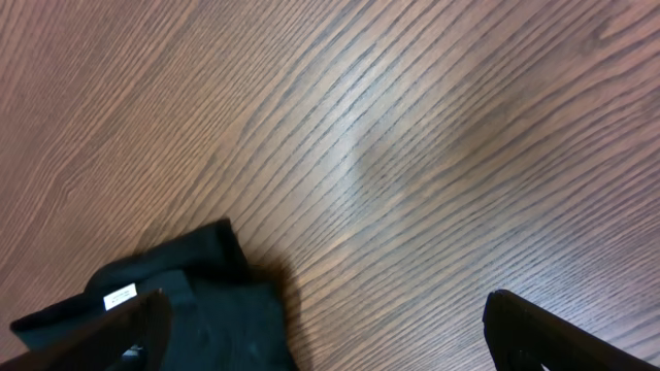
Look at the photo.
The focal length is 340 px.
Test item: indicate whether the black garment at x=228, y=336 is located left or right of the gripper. Left
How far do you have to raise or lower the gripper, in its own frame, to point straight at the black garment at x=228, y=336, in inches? Down: 6.6 in
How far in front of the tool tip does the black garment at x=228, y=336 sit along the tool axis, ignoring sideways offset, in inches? 5.3 in
